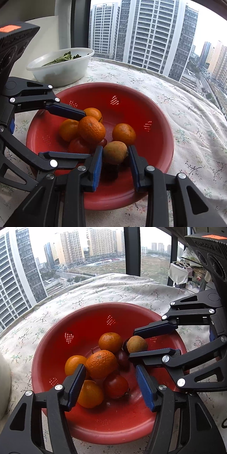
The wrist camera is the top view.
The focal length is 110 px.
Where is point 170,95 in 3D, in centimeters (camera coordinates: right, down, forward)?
(18.9, -6.4, 31.6)

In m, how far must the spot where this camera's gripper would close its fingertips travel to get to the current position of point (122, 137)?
0.034

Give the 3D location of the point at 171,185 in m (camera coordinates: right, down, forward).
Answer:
(0.045, 0.055, 0.059)

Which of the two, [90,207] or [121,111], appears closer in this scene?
[90,207]

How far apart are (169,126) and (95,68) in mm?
375

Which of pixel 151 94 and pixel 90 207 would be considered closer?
pixel 90 207

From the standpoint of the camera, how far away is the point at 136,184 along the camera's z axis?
65 mm

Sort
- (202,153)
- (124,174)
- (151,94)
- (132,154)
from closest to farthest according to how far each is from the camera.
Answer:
(132,154) → (124,174) → (202,153) → (151,94)

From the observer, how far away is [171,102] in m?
0.288

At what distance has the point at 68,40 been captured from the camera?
20.27 inches

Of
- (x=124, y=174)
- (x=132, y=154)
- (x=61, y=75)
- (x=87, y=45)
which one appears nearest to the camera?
(x=132, y=154)

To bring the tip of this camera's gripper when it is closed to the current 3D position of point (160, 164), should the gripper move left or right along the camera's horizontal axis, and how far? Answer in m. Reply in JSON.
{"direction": "right", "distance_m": 0.050}

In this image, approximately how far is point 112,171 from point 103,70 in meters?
0.370

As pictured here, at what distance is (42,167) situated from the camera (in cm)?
7.1

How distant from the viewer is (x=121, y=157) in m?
0.107

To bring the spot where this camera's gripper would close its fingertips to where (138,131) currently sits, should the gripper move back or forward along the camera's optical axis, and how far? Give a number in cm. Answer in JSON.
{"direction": "forward", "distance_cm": 5.8}

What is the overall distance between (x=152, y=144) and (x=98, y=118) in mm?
93

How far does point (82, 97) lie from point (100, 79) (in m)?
0.169

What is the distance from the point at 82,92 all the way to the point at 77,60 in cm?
12.3

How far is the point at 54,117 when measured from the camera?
157 millimetres

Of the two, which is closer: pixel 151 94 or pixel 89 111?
pixel 89 111

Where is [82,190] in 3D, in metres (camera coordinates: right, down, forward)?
(-0.023, 0.055, 0.060)

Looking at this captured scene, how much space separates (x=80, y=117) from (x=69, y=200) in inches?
4.41

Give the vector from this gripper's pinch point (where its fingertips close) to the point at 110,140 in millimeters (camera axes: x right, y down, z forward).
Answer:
(-9, 1, 53)

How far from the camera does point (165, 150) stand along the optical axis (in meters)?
0.116

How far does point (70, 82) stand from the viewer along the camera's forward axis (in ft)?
0.973

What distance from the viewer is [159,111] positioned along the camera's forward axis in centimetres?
16.1
